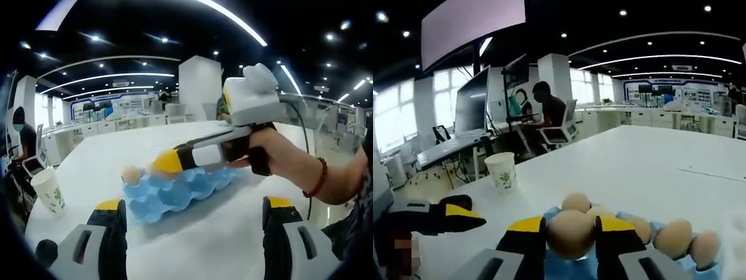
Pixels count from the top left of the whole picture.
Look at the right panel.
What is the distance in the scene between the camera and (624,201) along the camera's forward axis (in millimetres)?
239

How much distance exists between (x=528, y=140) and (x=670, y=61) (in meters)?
6.09

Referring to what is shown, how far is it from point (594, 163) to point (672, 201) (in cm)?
26.3

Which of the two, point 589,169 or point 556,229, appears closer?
point 556,229

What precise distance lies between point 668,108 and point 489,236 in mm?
2868

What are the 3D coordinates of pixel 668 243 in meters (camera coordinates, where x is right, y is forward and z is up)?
(0.106, 0.088, -0.101)

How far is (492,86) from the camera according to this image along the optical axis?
13.739ft

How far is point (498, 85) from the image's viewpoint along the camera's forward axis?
14.056ft

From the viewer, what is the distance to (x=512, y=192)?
32.1 centimetres

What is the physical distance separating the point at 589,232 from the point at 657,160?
392mm

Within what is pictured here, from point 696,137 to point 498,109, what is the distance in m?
4.29

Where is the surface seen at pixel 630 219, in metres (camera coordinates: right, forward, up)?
(0.076, 0.131, -0.086)

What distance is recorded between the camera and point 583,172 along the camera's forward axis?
38.3 cm

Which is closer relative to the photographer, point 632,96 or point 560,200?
point 560,200

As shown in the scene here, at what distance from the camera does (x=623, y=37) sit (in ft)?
9.97

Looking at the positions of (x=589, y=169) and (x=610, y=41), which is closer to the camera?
(x=589, y=169)

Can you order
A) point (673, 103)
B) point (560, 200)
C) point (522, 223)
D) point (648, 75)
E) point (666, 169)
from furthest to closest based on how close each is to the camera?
point (648, 75) → point (673, 103) → point (666, 169) → point (560, 200) → point (522, 223)

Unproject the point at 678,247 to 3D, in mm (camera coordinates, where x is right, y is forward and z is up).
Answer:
(116, 79, -104)

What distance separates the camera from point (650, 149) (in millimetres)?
471

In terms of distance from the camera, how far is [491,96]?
4191mm

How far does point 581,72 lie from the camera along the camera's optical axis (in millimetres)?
5788

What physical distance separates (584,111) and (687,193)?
317.8cm

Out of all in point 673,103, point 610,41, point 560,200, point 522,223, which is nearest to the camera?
point 522,223
